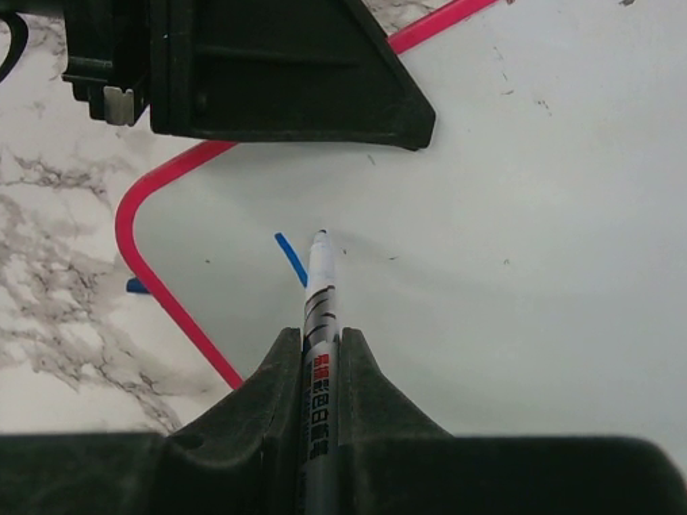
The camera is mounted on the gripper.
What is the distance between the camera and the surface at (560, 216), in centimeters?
20.6
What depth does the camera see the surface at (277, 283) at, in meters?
0.204
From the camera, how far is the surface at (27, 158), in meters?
0.457
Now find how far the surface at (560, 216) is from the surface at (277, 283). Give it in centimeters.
11.3
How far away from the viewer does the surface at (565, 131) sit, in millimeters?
199
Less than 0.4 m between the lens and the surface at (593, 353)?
Yes
